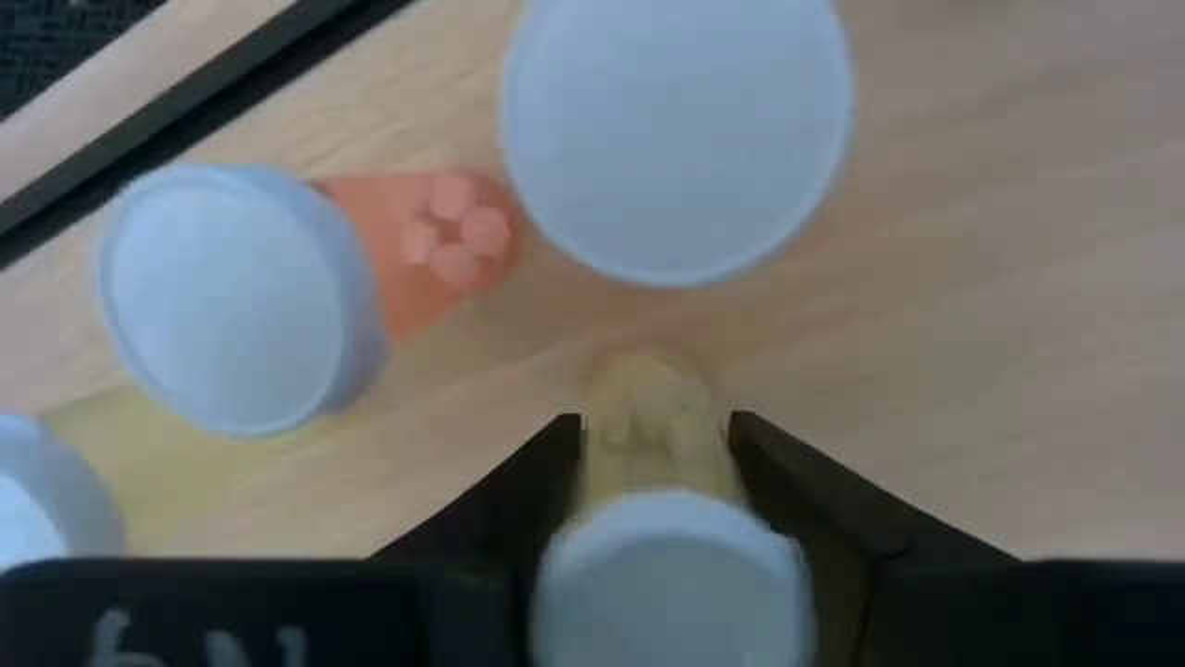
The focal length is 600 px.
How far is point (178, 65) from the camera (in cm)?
15.0
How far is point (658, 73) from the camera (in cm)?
4.1
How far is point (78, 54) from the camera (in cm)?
43.0
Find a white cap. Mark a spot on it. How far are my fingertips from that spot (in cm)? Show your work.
Where the fingertips would meet: pixel (653, 438), depth ≈ 10.9 cm
White cap: pixel (236, 278), depth ≈ 5.2 cm
Ahead = object depth - fingertip depth = 5.2 - 10.9 = -5.7 cm
Right of the fingertips ≈ -4.2 cm
Down from the fingertips ≈ -2.3 cm
Distance = √(ahead² + right² + down²) = √((-5.7)² + (-4.2)² + (-2.3)²) = 7.4 cm
